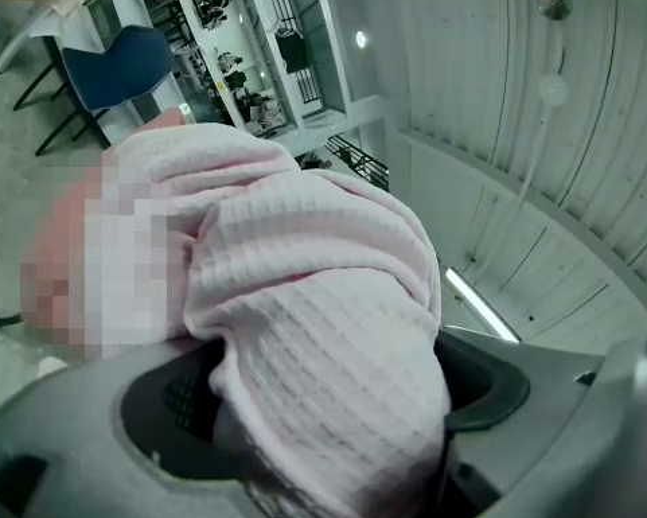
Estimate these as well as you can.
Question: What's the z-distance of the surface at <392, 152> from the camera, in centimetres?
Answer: approx. 239.5 centimetres

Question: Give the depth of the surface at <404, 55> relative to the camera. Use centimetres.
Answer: approx. 143.5 centimetres

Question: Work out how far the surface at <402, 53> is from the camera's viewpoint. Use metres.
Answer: approx. 1.411 metres

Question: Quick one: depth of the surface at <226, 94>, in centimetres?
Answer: approx. 99.9 centimetres

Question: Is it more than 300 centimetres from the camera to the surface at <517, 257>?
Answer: no

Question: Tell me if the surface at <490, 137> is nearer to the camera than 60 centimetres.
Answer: no

